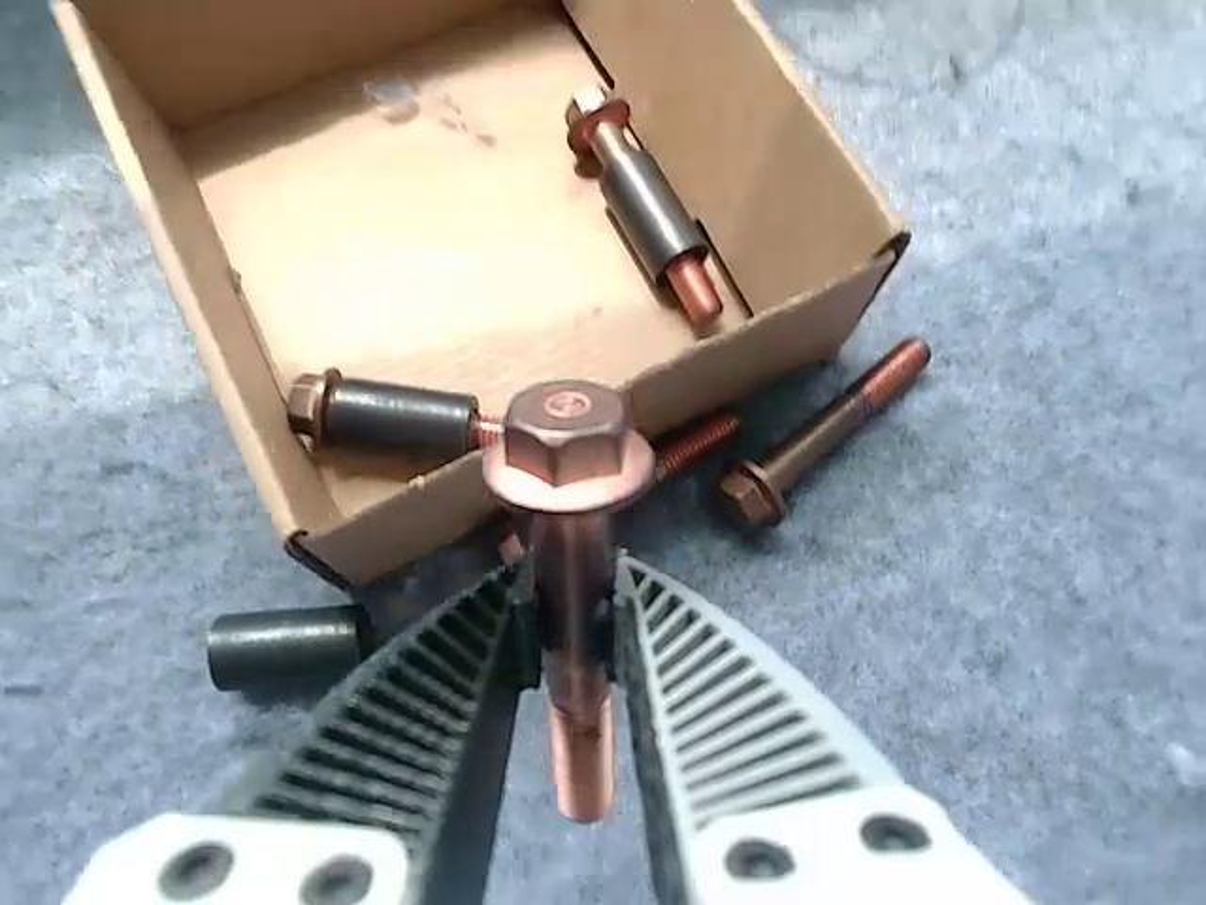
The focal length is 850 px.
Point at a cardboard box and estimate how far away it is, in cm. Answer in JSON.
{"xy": [362, 198], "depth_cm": 25.0}
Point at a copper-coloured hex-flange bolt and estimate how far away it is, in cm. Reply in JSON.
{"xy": [756, 489], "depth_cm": 21.2}
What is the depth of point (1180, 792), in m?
0.204
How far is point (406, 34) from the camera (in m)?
0.263
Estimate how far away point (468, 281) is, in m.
0.243
